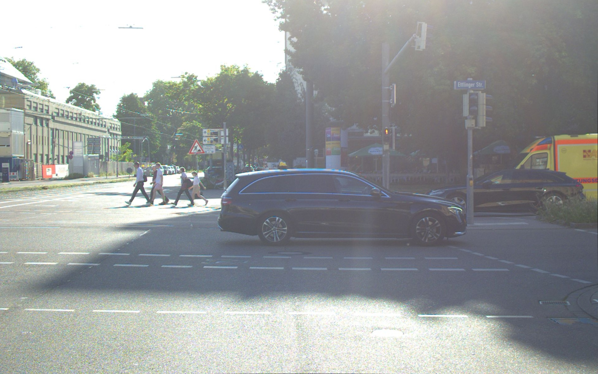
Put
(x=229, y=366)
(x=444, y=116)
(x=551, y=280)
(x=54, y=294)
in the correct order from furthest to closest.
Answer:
(x=444, y=116)
(x=551, y=280)
(x=54, y=294)
(x=229, y=366)

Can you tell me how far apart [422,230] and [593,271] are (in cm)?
467

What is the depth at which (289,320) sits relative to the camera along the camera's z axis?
11.1 m

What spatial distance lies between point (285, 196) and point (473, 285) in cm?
652

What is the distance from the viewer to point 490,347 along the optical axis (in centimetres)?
959

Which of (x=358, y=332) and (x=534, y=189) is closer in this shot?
(x=358, y=332)

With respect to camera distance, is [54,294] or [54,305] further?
[54,294]

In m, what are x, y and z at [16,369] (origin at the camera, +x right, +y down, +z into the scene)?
(-2.15, 1.42, 8.18)

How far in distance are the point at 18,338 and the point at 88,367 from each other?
1577mm

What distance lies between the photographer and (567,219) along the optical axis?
25.5 m

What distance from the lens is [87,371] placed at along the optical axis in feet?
26.9

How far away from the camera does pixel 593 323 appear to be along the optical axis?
36.8ft

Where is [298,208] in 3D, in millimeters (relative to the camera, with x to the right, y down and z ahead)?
(22, 472, 20303)

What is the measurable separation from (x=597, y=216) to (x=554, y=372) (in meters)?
16.8

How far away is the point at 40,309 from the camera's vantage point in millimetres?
11508

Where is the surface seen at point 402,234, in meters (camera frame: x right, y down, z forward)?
(2.01, 0.97, 20.37)

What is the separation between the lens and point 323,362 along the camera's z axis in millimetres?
8715

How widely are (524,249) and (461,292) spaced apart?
6350 mm

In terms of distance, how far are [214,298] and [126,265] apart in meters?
4.05

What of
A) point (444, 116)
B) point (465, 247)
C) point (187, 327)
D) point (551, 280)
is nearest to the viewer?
point (187, 327)

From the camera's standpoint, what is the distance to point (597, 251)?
19.4 meters

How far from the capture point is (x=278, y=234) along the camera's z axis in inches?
802

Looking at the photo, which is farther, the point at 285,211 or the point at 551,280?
the point at 285,211
